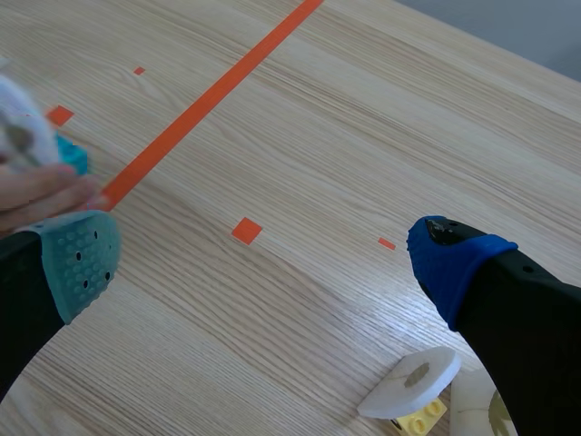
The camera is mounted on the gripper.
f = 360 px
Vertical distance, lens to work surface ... 27.9 centimeters
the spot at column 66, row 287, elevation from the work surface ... 18.4 centimeters
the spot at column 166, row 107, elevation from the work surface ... 0.0 centimeters
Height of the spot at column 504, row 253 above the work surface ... 20.6 centimeters
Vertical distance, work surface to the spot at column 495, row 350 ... 19.7 centimeters
